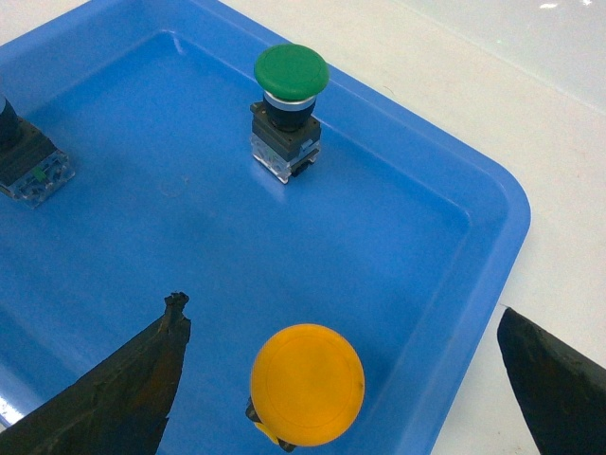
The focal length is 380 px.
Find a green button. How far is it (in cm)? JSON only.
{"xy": [291, 71], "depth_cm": 18.7}
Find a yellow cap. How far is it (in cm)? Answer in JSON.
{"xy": [308, 373], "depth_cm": 12.0}
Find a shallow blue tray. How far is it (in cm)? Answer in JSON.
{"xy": [388, 245], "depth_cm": 23.4}
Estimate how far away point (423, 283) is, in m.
0.225
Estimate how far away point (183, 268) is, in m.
0.210
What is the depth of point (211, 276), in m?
0.210
